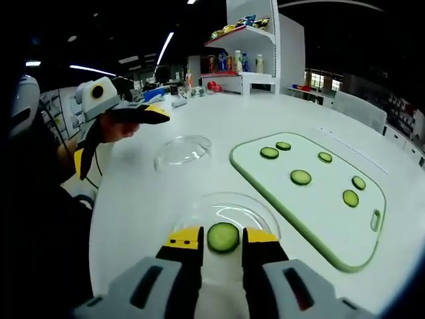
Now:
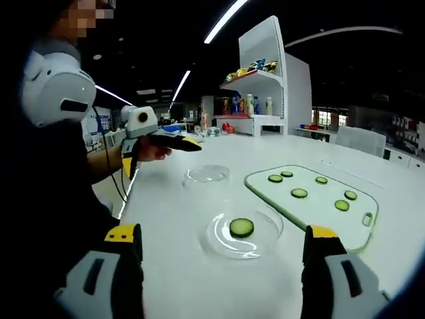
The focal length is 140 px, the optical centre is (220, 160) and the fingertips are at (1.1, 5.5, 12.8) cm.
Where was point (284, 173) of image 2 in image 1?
[280, 144]
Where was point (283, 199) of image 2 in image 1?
[279, 187]
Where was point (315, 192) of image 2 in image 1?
[320, 176]
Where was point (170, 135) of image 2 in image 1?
[133, 107]
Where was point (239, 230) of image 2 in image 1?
[219, 244]
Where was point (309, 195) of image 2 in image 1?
[313, 180]
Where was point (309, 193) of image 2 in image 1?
[313, 178]
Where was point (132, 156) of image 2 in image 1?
[84, 146]
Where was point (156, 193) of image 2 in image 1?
[124, 182]
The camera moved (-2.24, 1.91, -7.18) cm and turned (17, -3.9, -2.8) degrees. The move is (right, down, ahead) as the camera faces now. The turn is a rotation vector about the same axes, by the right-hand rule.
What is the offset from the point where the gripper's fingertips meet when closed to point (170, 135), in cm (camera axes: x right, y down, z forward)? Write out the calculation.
Same point in image 1: (133, 107)
Lens distortion: too large to triangulate
Depth by eye ≈ 30.4 cm
Right of the camera ≈ -11.5 cm
Down from the camera ≈ -5.6 cm
From the fingertips = (right, down, depth) − fingertips = (-11.5, -5.6, 30.4) − (1.1, 5.5, 12.8) = (-12.6, -11.1, 17.6) cm
Would the fingertips close on that exact spot? no
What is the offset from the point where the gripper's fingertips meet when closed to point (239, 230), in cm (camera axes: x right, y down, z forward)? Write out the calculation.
Same point in image 1: (219, 244)
Lens distortion: noticeable, but triangulation still works here
With the camera's turn undone = (219, 244) rotated by (-17, 3.9, 2.8) degrees = (223, 315)
Disparity in y = 315 − 230 = 85 px
Pixels from centre = 315 − 160 = 155 px
Depth = (focal length × move down − pixels from centre × move ahead) ÷ disparity = (140 × 1.91 − 155 × (-7.18)) ÷ 85 = (267.4 − (-1112.9)) ÷ 85 = 1380.3 ÷ 85 = 16.2 cm
Right of the camera ≈ 2.4 cm
Down from the camera ≈ 9.0 cm
From the fingertips = (right, down, depth) − fingertips = (2.4, 9.0, 16.2) − (1.1, 5.5, 12.8) = (1.3, 3.5, 3.4) cm
Would the fingertips close on that exact spot? no
